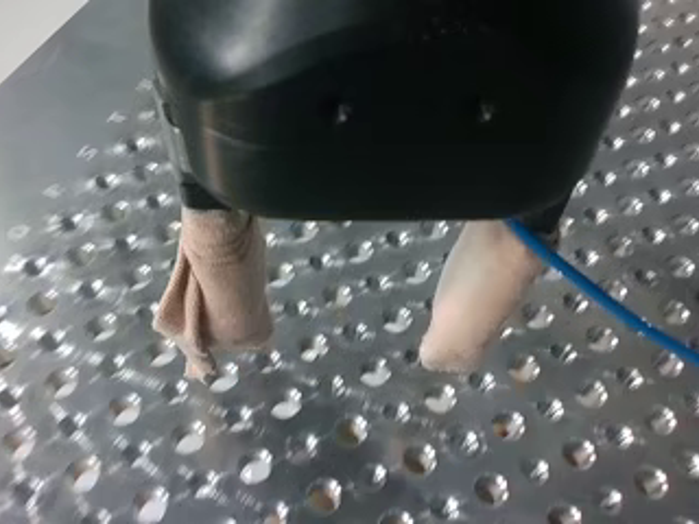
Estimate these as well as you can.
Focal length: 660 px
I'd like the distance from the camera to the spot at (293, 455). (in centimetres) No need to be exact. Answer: 18 centimetres
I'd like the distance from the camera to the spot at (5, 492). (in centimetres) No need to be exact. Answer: 17 centimetres
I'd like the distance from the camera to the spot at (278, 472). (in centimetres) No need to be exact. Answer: 18 centimetres
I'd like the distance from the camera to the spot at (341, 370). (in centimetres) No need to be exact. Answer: 19 centimetres
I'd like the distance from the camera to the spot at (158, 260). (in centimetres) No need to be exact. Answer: 21 centimetres
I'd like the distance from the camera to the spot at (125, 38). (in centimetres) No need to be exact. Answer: 27 centimetres
